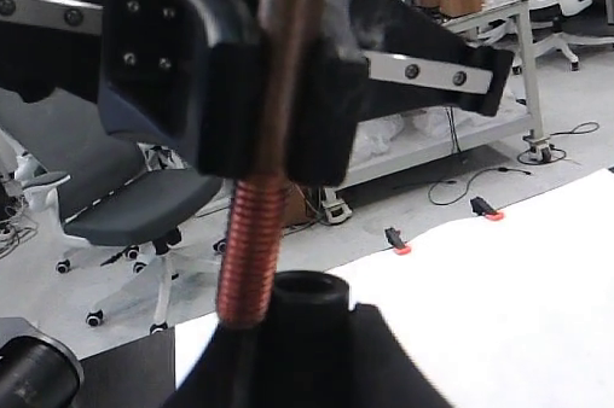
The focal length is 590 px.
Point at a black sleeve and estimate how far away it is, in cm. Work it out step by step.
Location: (301, 377)
Endpoints: (255, 366), (349, 373)
Span in pixels = √((349 − 255)² + (373 − 366)²) = 94 px
Physical span ≈ 1.7 cm
Distance = focal length × physical span / span in pixels = 590 × 1.7 / 94 = 10.7 cm
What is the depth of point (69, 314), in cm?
232.5
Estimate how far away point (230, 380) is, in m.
0.096
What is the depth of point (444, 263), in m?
0.681
